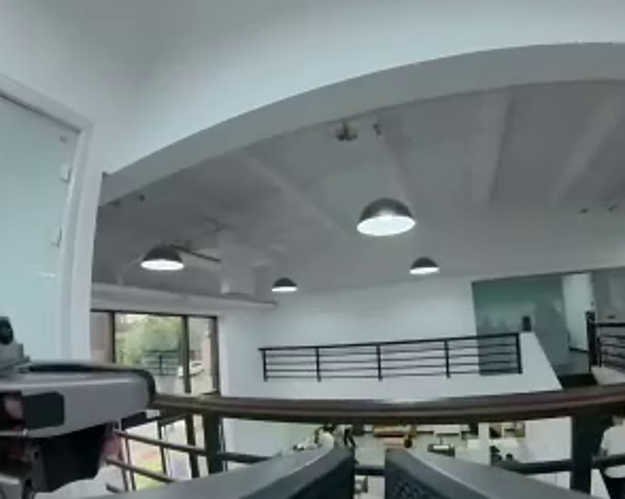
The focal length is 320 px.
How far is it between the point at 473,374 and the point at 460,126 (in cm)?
477.7

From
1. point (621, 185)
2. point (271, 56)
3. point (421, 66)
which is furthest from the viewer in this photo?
point (621, 185)

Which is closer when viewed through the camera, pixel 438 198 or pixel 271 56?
pixel 271 56

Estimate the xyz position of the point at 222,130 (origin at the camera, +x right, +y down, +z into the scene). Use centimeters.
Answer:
(-43.4, -56.6, 152.8)

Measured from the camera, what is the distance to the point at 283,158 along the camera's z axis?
439.0cm

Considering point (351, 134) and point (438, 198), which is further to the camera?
point (438, 198)

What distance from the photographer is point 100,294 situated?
4441mm

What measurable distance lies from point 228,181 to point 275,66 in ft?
11.69

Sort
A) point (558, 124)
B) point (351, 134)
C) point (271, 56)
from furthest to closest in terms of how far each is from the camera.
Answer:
point (558, 124), point (351, 134), point (271, 56)

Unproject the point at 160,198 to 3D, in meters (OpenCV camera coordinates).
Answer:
(-2.359, -0.821, 4.955)

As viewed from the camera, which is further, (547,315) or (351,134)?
(547,315)

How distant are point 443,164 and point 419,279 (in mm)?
2827

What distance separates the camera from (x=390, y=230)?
9.857 feet

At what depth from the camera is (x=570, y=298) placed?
5.34m

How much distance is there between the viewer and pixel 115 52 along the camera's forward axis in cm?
187.3

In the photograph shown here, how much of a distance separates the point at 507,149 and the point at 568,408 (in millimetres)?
4464

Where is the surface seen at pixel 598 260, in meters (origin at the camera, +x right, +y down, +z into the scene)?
(5.765, 0.016, 5.012)

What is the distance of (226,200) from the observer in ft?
17.63

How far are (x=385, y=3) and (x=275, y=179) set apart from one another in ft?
12.15

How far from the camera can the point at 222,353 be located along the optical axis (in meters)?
7.55

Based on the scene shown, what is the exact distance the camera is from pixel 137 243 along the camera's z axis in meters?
5.17

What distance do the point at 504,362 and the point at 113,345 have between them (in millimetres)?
7701

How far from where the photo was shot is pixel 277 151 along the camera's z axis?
4267 millimetres
